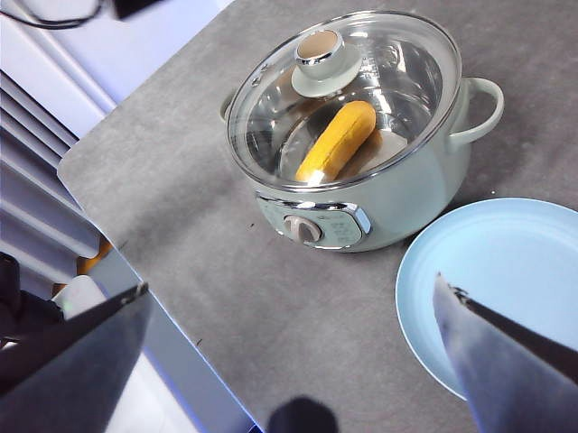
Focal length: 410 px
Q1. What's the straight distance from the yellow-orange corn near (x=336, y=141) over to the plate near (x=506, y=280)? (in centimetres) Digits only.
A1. 21.6

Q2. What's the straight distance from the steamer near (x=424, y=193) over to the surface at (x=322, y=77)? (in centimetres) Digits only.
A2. 14.3

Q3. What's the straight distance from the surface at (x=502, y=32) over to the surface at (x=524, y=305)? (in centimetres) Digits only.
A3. 38.8

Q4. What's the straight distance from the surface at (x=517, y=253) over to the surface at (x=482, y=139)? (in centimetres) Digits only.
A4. 15.4

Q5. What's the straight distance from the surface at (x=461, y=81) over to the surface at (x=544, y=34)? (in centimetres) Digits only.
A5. 27.3

